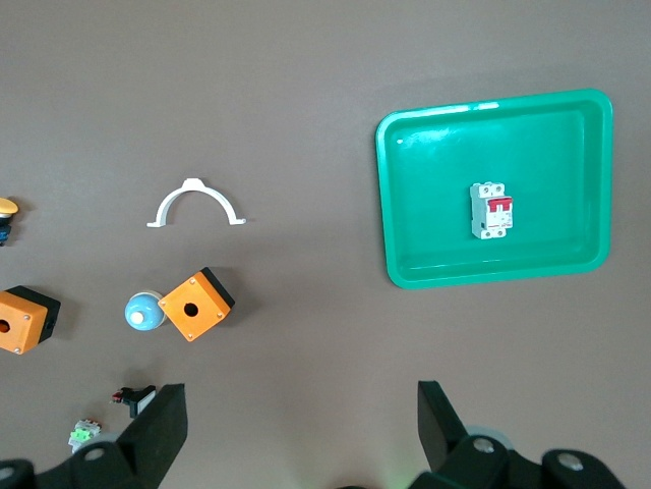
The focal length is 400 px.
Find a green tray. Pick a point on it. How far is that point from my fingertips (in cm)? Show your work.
Where the fingertips would meet: pixel (301, 389), depth ≈ 16.4 cm
Green tray: pixel (543, 145), depth ≈ 58.2 cm
Forward = object depth − fingertip depth = 58.2 − 16.4 = 41.8 cm
Right of the fingertips ≈ 33.2 cm
Down from the fingertips ≈ -21.0 cm
Distance = √(forward² + right² + down²) = √(41.8² + 33.2² + (-21.0)²) = 57.4 cm
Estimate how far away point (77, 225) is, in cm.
63.0
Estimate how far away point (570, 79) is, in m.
0.56
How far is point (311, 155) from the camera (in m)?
0.60
